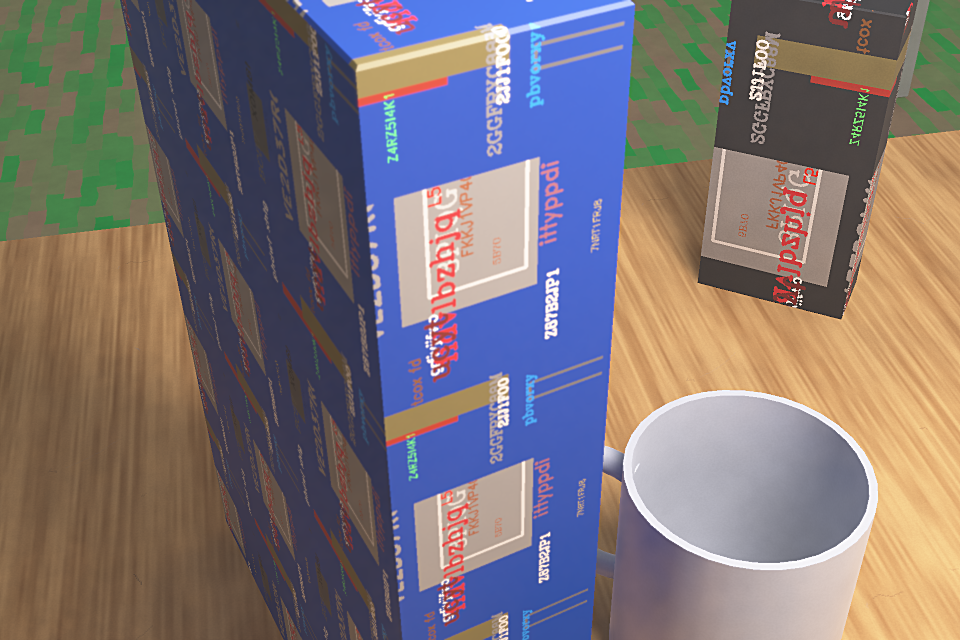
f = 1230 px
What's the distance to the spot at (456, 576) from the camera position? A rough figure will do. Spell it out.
Thirty-one centimetres
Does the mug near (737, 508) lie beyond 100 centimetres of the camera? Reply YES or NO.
NO
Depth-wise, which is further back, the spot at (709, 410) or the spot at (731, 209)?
The spot at (731, 209)
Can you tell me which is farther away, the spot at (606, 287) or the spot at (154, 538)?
The spot at (154, 538)
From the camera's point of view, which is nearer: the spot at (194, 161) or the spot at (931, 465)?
The spot at (194, 161)
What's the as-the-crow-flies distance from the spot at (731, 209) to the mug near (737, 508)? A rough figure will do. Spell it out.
Twenty centimetres
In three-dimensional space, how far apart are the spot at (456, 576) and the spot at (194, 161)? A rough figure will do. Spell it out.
Fifteen centimetres
